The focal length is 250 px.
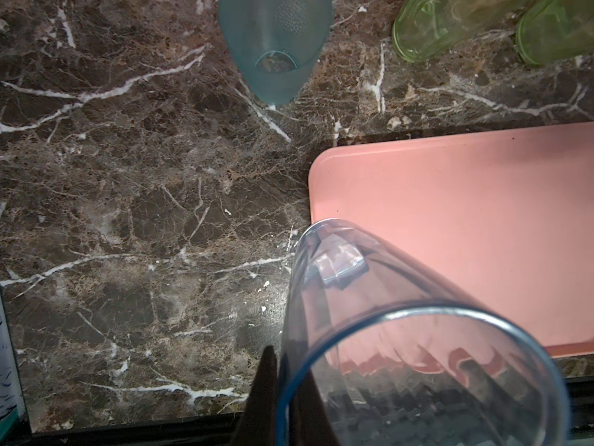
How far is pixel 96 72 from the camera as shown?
10.43 inches

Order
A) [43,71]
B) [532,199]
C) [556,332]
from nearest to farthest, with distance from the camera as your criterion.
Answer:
1. [43,71]
2. [532,199]
3. [556,332]

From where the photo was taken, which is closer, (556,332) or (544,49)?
(544,49)

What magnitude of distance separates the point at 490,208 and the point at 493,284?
0.09 metres

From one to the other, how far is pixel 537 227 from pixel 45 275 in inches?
24.04

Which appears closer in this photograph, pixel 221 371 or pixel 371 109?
pixel 371 109

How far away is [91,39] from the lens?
0.853ft

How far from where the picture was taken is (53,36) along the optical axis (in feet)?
0.84

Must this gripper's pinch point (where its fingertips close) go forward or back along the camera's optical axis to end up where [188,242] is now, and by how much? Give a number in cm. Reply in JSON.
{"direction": "forward", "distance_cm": 20.4}

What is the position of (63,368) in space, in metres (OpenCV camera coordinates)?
(-0.300, 0.175, 0.308)

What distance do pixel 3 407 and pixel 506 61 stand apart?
78.7 centimetres

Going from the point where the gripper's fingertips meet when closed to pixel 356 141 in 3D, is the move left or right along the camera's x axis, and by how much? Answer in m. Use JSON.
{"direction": "right", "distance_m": 0.077}

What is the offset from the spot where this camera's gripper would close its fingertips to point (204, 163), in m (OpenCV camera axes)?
(-0.103, -0.114, 0.193)

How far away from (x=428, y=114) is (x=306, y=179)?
16.1cm

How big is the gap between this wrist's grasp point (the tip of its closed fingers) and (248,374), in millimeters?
277

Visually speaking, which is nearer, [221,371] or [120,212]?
[120,212]

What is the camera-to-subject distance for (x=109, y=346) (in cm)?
30.9

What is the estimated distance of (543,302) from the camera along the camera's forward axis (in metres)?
0.34

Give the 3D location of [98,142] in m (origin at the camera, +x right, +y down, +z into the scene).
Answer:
(-0.231, -0.087, 0.275)

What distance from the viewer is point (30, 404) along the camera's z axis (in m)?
0.31

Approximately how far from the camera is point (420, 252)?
1.057 ft

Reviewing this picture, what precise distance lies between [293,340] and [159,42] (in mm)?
327

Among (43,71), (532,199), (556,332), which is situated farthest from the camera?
(556,332)

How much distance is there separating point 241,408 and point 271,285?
0.536 feet

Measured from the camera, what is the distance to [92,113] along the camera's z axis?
27.0 cm

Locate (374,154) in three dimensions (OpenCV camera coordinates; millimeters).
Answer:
(91, -76, 299)

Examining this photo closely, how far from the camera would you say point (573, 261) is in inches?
13.35
